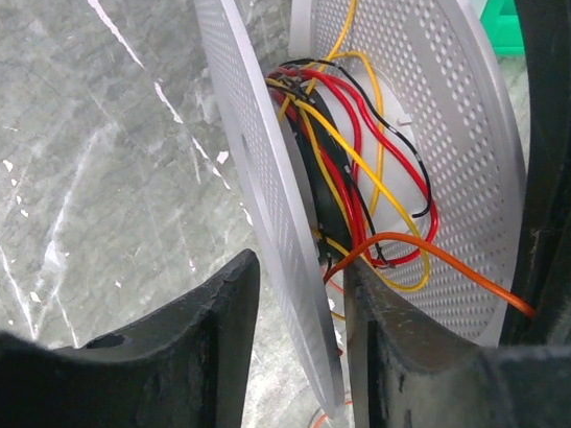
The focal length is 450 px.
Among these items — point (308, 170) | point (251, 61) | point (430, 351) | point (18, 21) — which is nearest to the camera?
point (430, 351)

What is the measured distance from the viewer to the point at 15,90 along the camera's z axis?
0.939 ft

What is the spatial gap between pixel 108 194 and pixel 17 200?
53 millimetres

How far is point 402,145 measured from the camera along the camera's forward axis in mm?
169

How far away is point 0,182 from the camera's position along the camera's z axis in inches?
11.27

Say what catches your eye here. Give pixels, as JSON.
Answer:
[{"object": "thin orange cable", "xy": [448, 259]}]

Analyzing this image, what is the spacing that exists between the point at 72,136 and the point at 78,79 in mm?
36

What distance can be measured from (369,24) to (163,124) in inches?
6.49

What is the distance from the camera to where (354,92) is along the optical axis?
175 millimetres

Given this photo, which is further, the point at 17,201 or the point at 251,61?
the point at 17,201

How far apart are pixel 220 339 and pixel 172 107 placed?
238 millimetres

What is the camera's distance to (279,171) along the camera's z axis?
109mm

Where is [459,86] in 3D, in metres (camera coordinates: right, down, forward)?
(0.053, -0.039, 0.133)

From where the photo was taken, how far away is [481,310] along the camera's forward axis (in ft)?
0.514

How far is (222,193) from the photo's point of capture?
304mm

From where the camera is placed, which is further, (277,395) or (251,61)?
(277,395)

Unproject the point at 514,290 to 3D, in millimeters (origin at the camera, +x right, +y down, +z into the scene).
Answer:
(49, 17, 94)

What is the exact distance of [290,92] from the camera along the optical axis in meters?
0.173
